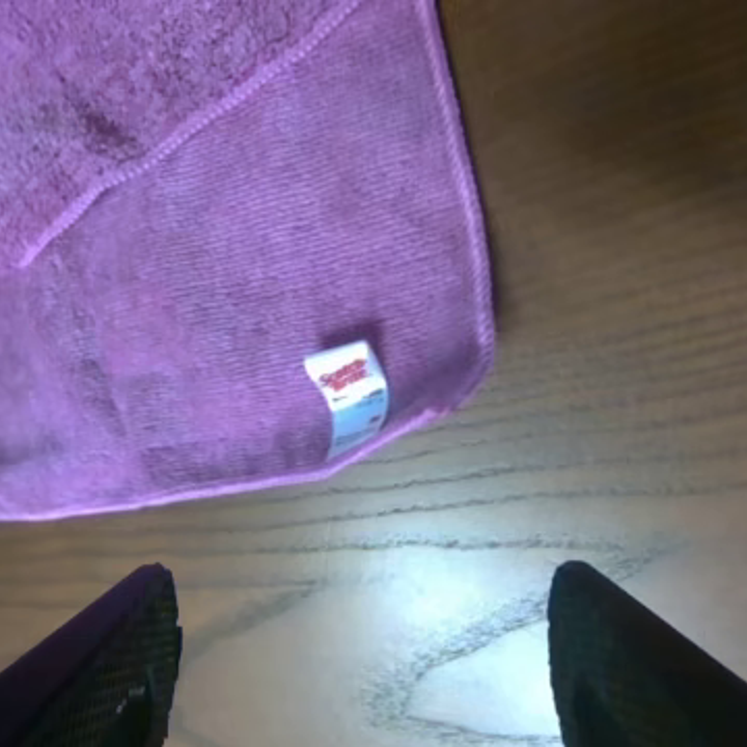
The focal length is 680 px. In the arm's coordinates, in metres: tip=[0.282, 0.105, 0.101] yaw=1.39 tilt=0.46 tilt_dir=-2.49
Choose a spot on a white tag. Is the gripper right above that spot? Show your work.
White tag: pixel (345, 370)
Where the gripper would land: (490, 443)
Offset right in the picture ≈ -0.045 m
Offset up in the picture ≈ 0.020 m
Picture right, in the arm's axes = (cos(yaw), sin(yaw)) = (cos(1.39), sin(1.39)) = (0.180, 0.984)
Picture up, in the arm's axes = (-sin(yaw), cos(yaw)) = (-0.984, 0.180)
Move = offset right · picture right + offset up · picture up = -0.045 · (0.180, 0.984) + 0.020 · (-0.984, 0.180) = (-0.028, -0.041) m
Goal = tip + move = (0.282, 0.105) + (-0.028, -0.041) = (0.254, 0.064) m
Distance to move = √((-0.028)² + (-0.041)²) = 0.050 m
Lined up (within 0.02 m)? 0.050 ≥ 0.02, so no
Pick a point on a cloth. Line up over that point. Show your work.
Cloth: pixel (96, 204)
Where the gripper would land: (490, 443)
Offset right in the picture ≈ -0.138 m
Offset up in the picture ≈ 0.075 m
Picture right, in the arm's axes = (cos(yaw), sin(yaw)) = (cos(1.39), sin(1.39)) = (0.180, 0.984)
Picture up, in the arm's axes = (-sin(yaw), cos(yaw)) = (-0.984, 0.180)
Move = offset right · picture right + offset up · picture up = -0.138 · (0.180, 0.984) + 0.075 · (-0.984, 0.180) = (-0.099, -0.122) m
Goal = tip + move = (0.282, 0.105) + (-0.099, -0.122) = (0.183, -0.017) m
Distance to move = √((-0.099)² + (-0.122)²) = 0.157 m
Lined up before the move (within 0.02 m)? 0.157 ≥ 0.02, so no
